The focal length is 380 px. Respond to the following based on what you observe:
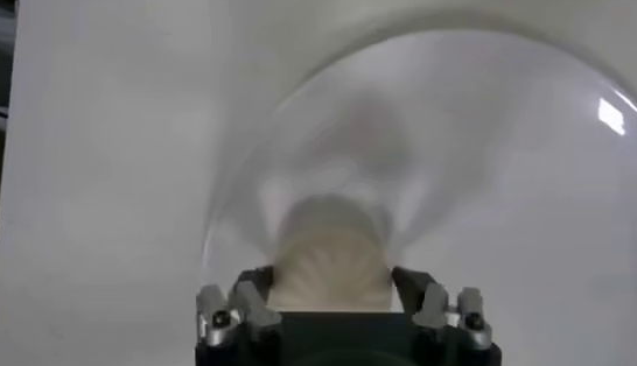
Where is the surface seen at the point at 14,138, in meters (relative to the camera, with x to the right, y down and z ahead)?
(-0.191, -0.028, 0.237)

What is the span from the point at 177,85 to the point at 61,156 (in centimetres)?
8.6

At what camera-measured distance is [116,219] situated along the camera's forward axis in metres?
0.242

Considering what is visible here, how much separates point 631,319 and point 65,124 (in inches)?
15.66

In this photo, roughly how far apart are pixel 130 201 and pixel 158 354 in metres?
0.102

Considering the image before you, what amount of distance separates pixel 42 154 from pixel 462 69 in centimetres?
26.7

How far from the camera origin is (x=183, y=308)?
247 mm

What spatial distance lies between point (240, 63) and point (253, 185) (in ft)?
0.261

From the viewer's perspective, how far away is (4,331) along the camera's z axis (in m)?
0.241

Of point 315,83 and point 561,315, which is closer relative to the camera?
point 315,83

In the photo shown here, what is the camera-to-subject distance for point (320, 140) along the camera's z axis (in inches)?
9.14

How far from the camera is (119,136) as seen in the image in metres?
0.241

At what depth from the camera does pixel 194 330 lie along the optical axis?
9.75 inches

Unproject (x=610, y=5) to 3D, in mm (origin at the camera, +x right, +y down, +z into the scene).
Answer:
(194, -118, 254)

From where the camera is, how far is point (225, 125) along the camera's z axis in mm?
244

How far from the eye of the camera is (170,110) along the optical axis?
0.242 meters

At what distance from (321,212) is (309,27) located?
0.118 metres

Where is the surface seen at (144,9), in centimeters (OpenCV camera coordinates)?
(-11.0, -10.9, 23.9)

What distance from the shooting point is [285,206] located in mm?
237
